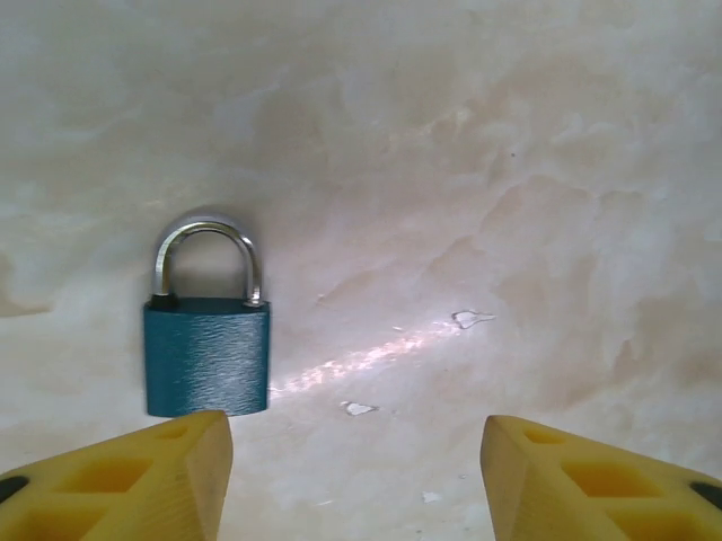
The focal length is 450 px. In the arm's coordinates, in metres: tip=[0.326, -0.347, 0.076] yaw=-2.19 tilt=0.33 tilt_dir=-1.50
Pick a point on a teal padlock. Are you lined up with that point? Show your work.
Teal padlock: pixel (207, 355)
Going straight down, the gripper lands at: (310, 332)
Offset right in the image ≈ -0.033 m
Offset up in the image ≈ 0.000 m
Image right, in the arm's axes = (cos(yaw), sin(yaw)) = (cos(-2.19), sin(-2.19)) = (-0.580, -0.814)
Image up, in the arm's axes = (-sin(yaw), cos(yaw)) = (0.814, -0.580)
Move = offset right × image right + offset up × image up = -0.033 × (-0.580, -0.814) + 0.000 × (0.814, -0.580) = (0.019, 0.027) m
Goal = tip + move = (0.326, -0.347) + (0.019, 0.027) = (0.345, -0.320) m
Length of the move = √(0.019² + 0.027²) = 0.033 m
Lined up (within 0.02 m)? 0.033 ≥ 0.02, so no
